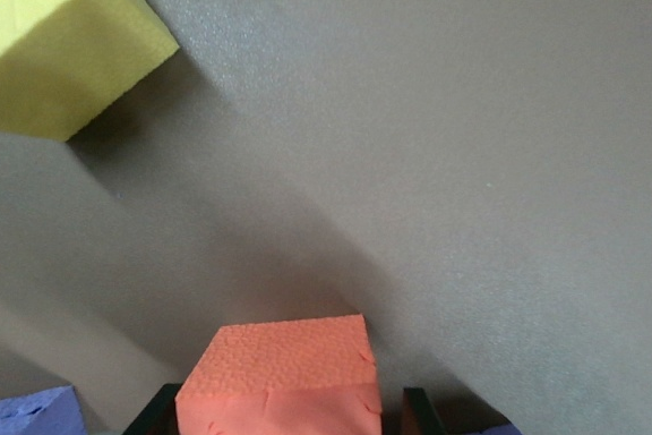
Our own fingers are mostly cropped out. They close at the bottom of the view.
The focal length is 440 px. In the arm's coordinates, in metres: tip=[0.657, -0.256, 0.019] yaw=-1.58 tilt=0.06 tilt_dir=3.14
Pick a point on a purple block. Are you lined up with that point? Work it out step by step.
Purple block: pixel (40, 425)
Going straight down, the gripper lands at: (294, 415)
Error right in the picture: about -0.098 m
Error up in the picture: about -0.005 m
Picture right, in the arm's axes = (cos(yaw), sin(yaw)) = (cos(-1.58), sin(-1.58)) = (-0.009, -1.000)
Picture up, in the arm's axes = (-sin(yaw), cos(yaw)) = (1.000, -0.009)
Move = error right * picture right + error up * picture up = -0.098 * (-0.009, -1.000) + (-0.005) * (1.000, -0.009) = (-0.004, 0.098) m
Target = tip + move = (0.657, -0.256) + (-0.004, 0.098) = (0.653, -0.158) m
Distance to move = sqrt((-0.004)^2 + 0.098^2) = 0.098 m
Lined up (within 0.02 m)? 0.098 >= 0.02, so no
